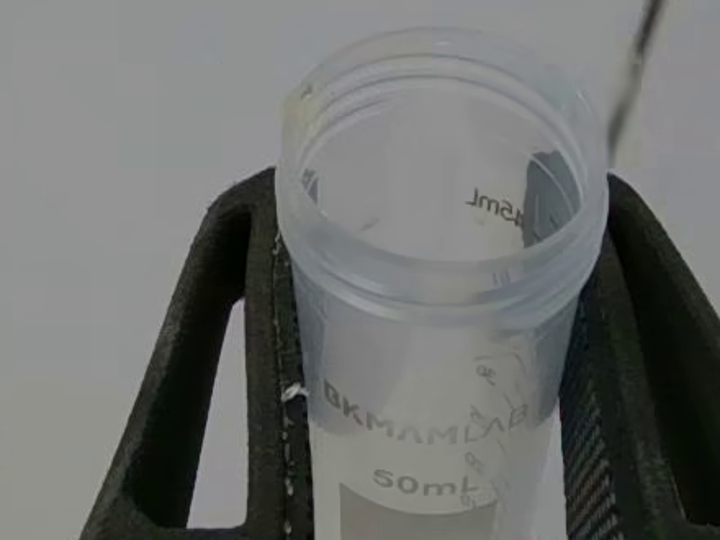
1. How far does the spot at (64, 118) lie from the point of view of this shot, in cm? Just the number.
38.7
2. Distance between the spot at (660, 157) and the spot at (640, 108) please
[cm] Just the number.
1.7
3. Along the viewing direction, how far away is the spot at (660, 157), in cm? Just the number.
33.4
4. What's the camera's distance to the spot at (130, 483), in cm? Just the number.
11.2
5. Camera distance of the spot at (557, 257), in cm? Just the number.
13.4
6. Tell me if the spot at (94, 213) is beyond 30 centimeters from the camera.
Yes.
